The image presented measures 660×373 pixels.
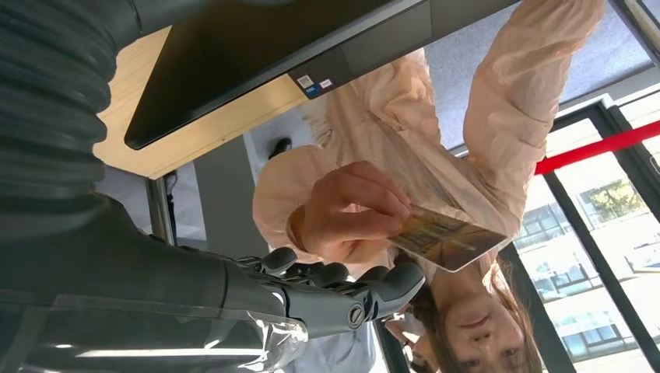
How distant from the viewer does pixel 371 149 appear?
754mm

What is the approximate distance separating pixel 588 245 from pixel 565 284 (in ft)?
1.246

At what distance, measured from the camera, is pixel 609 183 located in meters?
2.874

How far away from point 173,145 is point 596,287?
11.045ft

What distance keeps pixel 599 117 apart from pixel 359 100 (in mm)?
3083

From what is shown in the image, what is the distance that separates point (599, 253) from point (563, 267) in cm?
28.5

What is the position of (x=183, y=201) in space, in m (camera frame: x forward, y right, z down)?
(2.349, -1.023, 0.080)

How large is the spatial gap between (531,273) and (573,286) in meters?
0.307

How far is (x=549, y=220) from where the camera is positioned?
9.830 feet

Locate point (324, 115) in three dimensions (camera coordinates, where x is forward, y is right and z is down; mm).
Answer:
(786, -10, -176)

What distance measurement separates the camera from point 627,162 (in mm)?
2816

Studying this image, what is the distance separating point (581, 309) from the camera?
269.6cm

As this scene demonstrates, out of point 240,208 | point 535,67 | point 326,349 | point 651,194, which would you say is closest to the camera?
point 535,67

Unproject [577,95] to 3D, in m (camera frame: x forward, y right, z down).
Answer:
(2.713, 2.035, -0.773)

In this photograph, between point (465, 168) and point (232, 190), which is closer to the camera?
point (465, 168)

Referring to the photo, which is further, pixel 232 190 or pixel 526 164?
pixel 232 190

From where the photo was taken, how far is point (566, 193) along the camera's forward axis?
2.979m

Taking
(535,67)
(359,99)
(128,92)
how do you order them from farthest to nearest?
(359,99), (535,67), (128,92)

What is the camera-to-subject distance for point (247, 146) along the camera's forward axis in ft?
4.117

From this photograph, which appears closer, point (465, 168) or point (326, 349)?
point (465, 168)

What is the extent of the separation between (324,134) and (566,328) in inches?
117.51

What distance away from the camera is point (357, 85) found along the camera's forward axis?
74.5 centimetres

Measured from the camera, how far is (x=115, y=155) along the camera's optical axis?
51.7cm
